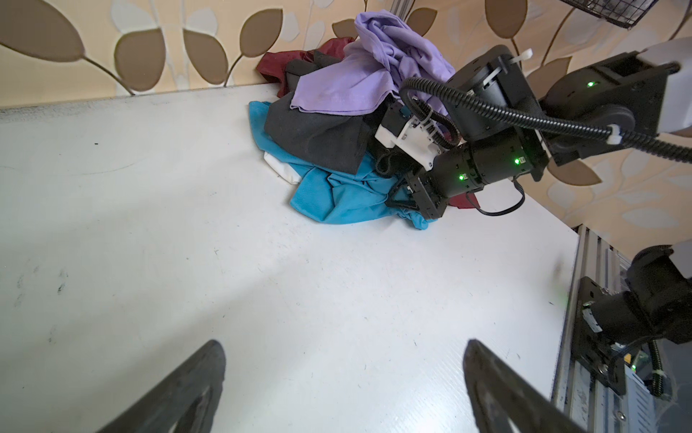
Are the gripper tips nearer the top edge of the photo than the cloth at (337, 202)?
no

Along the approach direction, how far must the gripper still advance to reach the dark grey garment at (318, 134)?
31.4 centimeters

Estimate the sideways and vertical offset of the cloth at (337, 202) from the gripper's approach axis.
0.8 centimeters to the left, 6.3 centimeters down

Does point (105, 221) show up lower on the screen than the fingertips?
no

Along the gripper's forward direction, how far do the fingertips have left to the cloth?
28.2 centimeters

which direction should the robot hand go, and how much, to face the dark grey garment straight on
3.6 centimeters to the left, 2.7 centimeters up

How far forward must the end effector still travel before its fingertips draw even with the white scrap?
31.0 centimeters

